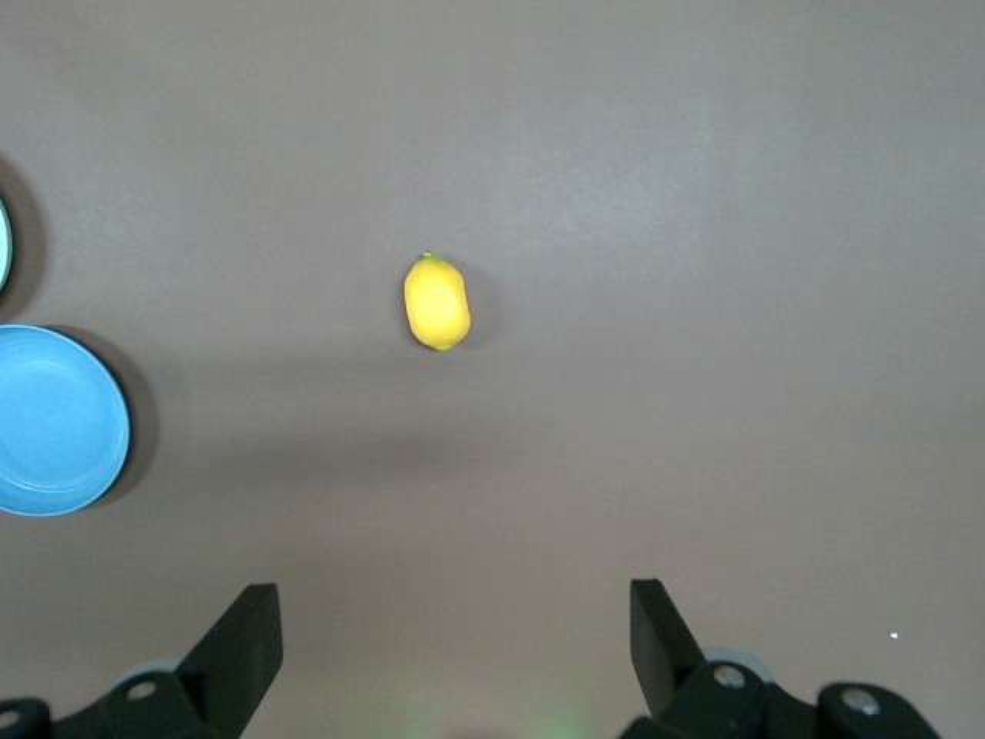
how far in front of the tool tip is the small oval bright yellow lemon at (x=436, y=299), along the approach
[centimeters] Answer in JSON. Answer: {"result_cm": 37.9}
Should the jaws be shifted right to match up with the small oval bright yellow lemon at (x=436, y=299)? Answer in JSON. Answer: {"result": false}
